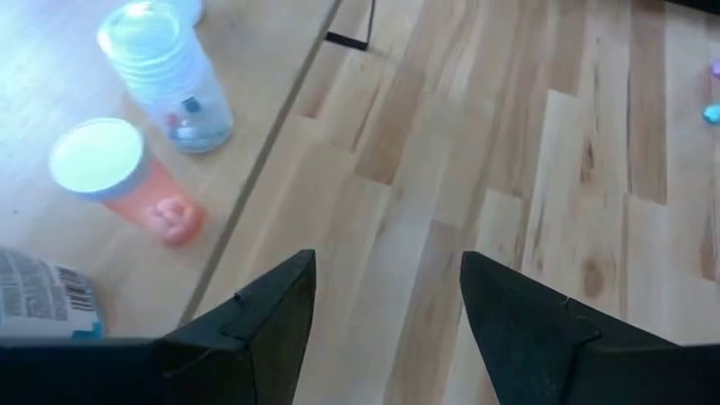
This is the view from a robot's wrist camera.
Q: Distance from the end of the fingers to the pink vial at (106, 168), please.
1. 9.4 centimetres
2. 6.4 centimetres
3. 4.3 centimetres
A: 1
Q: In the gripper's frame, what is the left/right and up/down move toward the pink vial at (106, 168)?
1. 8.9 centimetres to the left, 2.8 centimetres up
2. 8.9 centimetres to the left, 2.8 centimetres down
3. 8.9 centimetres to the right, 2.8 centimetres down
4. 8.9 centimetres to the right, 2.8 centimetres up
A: 1
